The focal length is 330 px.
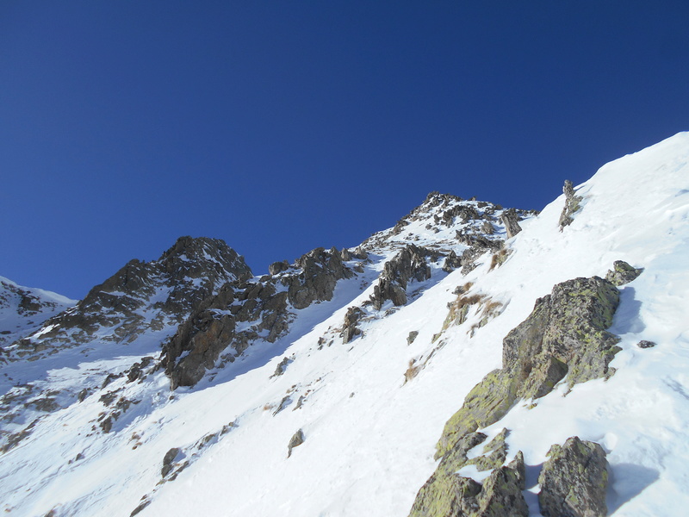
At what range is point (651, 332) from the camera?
30.8ft

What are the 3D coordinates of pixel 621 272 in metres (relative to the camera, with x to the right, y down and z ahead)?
(10.63, 0.55, 12.63)

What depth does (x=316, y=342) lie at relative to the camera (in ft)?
135

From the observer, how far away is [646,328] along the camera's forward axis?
9602mm

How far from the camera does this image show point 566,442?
716 centimetres

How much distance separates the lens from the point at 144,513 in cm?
2305

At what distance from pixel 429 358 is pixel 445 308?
28.9 feet

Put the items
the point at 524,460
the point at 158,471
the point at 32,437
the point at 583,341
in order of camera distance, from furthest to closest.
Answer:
the point at 32,437
the point at 158,471
the point at 583,341
the point at 524,460

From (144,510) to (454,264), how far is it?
54718mm

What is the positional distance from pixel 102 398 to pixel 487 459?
4855cm

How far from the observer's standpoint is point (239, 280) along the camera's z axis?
6681 cm

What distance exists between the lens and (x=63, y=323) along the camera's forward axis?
64125 millimetres

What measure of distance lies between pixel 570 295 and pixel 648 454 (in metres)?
6.20

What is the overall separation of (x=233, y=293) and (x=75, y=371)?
2705 centimetres

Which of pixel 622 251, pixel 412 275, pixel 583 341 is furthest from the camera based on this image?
pixel 412 275

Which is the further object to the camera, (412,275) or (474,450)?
(412,275)

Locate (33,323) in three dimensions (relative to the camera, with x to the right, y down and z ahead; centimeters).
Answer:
(-7204, 1505, 7612)

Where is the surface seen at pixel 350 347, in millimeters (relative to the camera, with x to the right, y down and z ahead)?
(697, 9618, 35500)

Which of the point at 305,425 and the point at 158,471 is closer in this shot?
the point at 305,425

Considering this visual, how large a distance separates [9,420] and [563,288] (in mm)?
60652

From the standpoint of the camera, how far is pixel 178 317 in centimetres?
7188

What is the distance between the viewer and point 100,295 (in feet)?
237

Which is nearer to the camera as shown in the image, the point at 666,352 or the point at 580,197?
the point at 666,352
